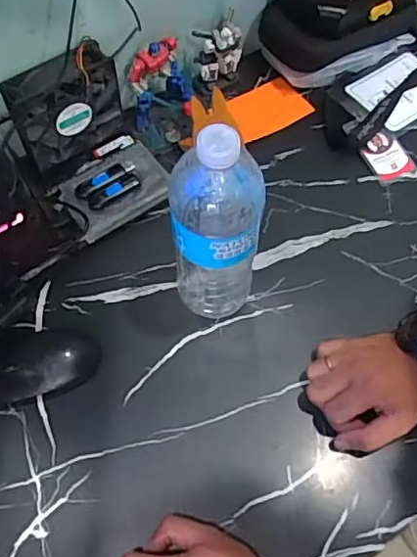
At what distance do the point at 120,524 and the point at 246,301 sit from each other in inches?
9.63

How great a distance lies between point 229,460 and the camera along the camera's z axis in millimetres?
552

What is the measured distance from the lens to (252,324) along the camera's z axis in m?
0.605

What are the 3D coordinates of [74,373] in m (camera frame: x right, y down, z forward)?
(-0.131, 0.091, 0.562)

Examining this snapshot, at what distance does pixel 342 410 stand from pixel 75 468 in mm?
253

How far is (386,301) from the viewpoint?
614 mm

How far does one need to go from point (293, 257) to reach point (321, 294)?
0.053m

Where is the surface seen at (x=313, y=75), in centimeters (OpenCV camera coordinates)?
(14.3, -27.5, 72.9)

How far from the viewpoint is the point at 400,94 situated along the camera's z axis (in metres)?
0.720

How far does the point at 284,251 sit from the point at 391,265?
122mm

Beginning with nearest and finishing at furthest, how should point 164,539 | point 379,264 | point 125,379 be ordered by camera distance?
point 164,539 < point 125,379 < point 379,264

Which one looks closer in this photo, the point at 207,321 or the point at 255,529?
the point at 255,529

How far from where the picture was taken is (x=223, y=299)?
2.014 ft

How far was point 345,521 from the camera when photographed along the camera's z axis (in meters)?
0.525

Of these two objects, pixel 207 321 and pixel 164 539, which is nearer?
pixel 164 539

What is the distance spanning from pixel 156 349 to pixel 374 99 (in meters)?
0.438

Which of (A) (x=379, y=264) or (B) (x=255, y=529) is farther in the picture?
(A) (x=379, y=264)

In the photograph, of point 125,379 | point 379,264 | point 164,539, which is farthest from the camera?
point 379,264

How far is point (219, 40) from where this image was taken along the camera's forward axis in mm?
675

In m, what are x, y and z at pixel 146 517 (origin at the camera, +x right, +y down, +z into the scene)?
(-0.056, 0.215, 0.532)

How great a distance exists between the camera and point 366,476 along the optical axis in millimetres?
539

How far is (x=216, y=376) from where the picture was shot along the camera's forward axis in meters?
0.581

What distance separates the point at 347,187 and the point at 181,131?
0.739 feet
